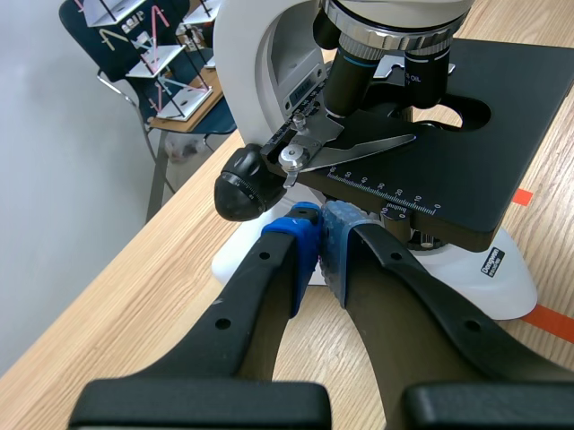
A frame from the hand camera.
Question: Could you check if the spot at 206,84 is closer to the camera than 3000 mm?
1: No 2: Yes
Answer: 2

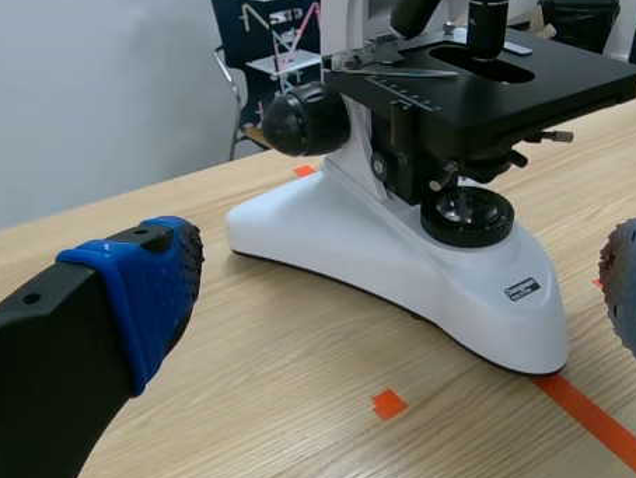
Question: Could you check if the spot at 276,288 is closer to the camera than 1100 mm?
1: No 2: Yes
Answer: 2

